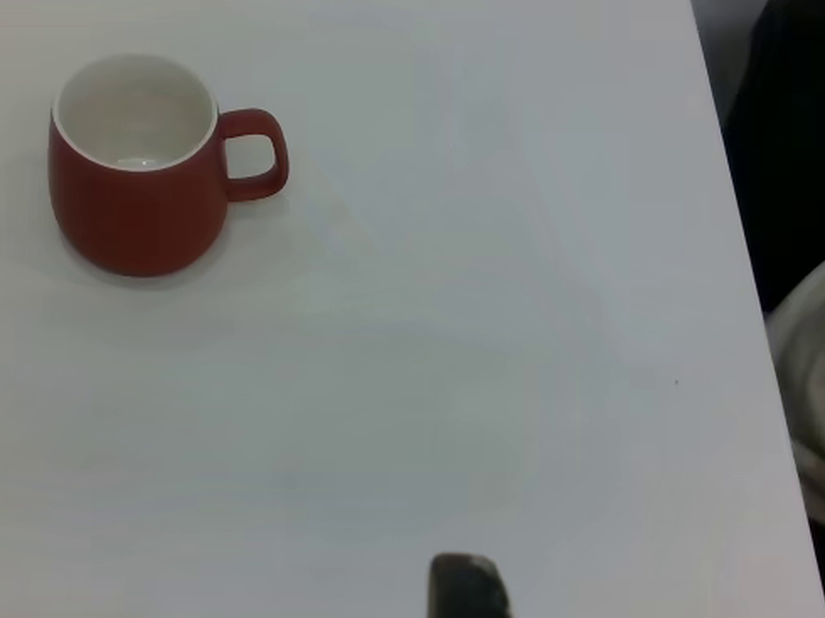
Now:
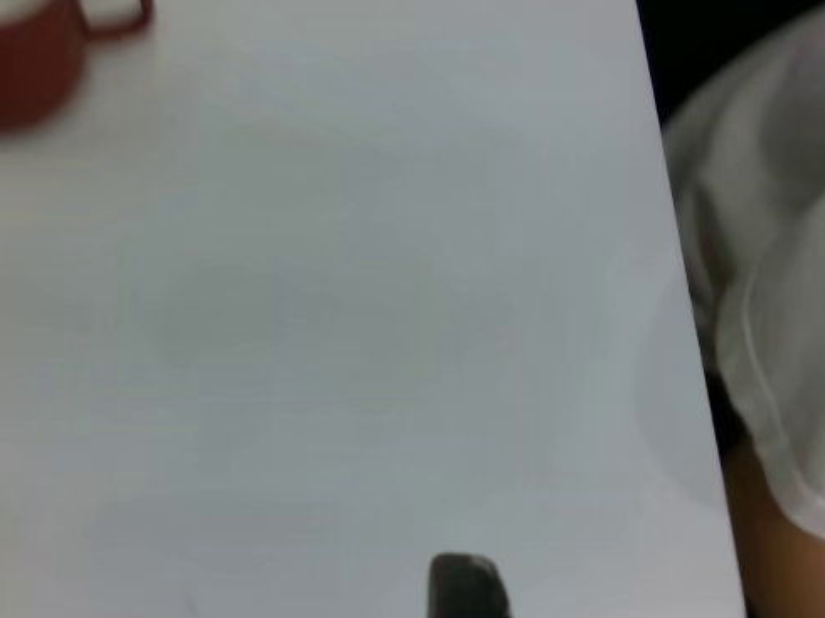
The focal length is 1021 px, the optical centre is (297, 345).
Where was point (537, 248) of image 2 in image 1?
[650, 406]
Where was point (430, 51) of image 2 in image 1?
[544, 219]
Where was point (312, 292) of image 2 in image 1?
[426, 434]
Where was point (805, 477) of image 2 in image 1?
out of view
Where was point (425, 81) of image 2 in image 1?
[538, 246]
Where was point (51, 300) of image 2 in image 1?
[179, 428]
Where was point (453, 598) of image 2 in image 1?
on the gripper
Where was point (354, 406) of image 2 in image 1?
[465, 548]
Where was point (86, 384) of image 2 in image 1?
[207, 509]
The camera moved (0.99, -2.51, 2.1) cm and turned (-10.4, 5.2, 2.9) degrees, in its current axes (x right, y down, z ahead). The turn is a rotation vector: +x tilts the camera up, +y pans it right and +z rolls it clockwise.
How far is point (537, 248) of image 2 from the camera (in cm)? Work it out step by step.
In image 1: (650, 406)
Lens distortion: small
Without the rotation = (650, 406) rotated by (10.4, -5.2, -2.9) degrees = (549, 205)
Parallax in y = 205 - 248 = -43 px
Pixels from centre = 205 - 345 = -140 px
Depth = (focal length × move down - pixels from centre × move ahead) / parallax = (1021 × (-2.51) - (-140) × 2.1) / (-43) = (-2562.71 - (-294)) / (-43) = -2268.71 / (-43) = 52.8 cm
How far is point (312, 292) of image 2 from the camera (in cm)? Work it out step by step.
In image 1: (426, 434)
Lens distortion: small
Without the rotation = (426, 434) rotated by (10.4, -5.2, -2.9) degrees = (332, 244)
Parallax in y = 244 - 292 = -48 px
Pixels from centre = 244 - 345 = -101 px
Depth = (focal length × move down - pixels from centre × move ahead) / parallax = (1021 × (-2.51) - (-101) × 2.1) / (-48) = (-2562.71 - (-212.1)) / (-48) = -2350.61 / (-48) = 49.0 cm
